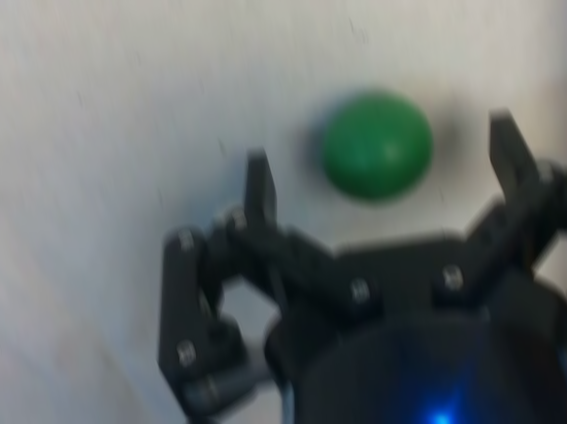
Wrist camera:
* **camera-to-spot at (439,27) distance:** 24.1 centimeters
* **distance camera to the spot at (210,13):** 23.3 centimeters
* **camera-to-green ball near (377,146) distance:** 22.8 centimeters
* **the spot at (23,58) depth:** 23.9 centimeters
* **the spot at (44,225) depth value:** 28.5 centimeters
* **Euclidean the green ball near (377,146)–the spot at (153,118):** 9.2 centimeters
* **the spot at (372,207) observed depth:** 29.1 centimeters
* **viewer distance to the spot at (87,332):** 32.8 centimeters
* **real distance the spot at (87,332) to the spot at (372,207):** 16.2 centimeters
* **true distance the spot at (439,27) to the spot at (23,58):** 15.6 centimeters
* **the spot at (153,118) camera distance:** 25.7 centimeters
